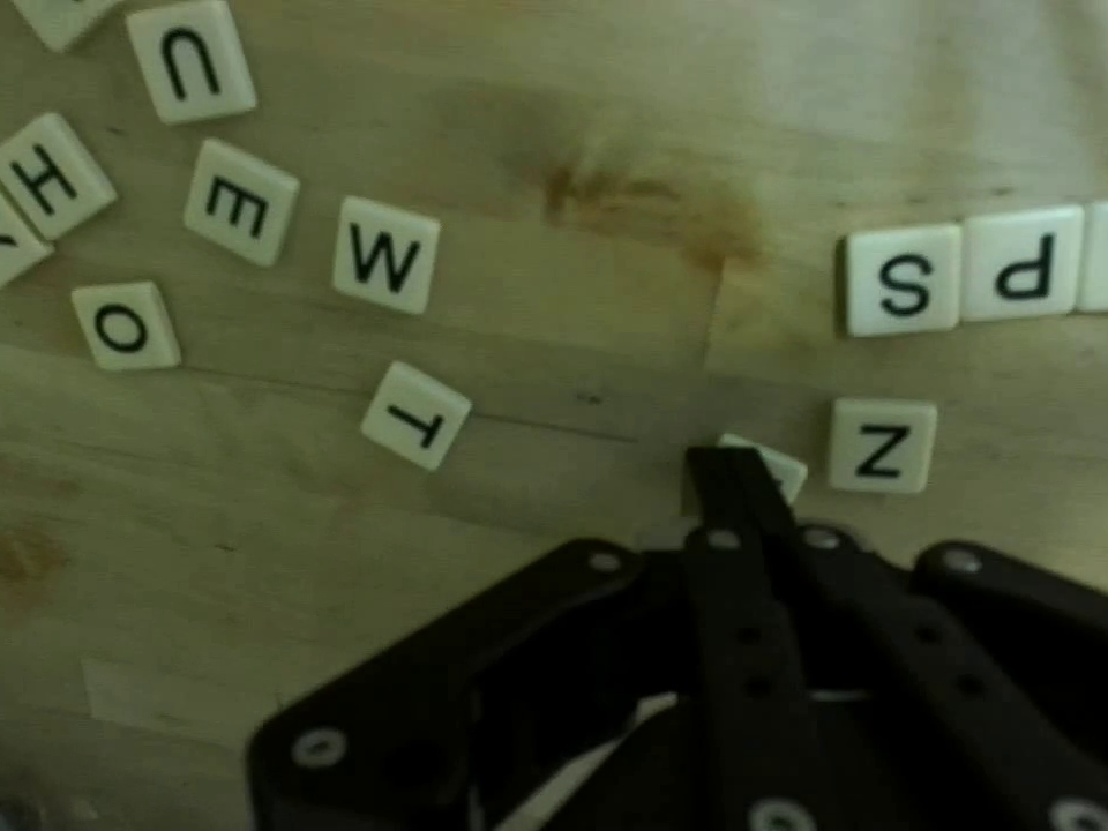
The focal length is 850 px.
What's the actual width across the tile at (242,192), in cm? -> 2.0
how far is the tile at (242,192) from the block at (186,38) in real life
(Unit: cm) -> 2.7
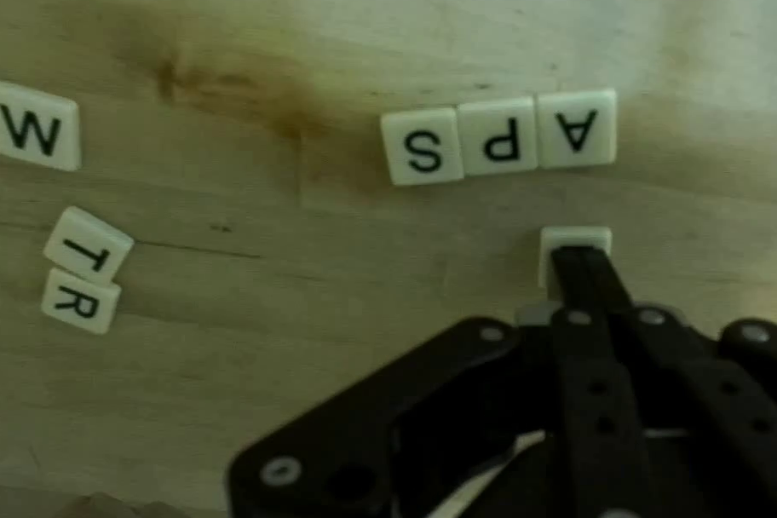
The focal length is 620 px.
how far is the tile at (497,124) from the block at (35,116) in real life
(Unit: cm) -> 11.2
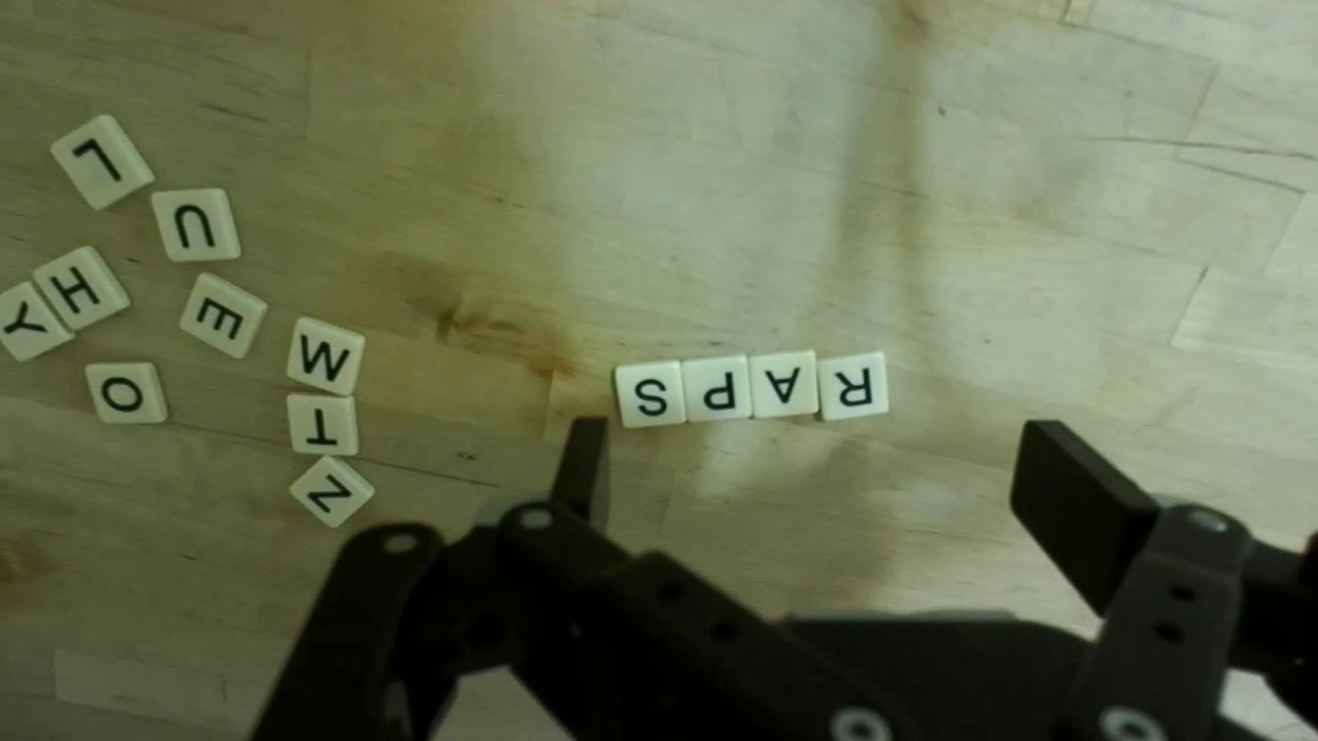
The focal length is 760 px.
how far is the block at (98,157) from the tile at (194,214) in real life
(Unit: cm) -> 2.7
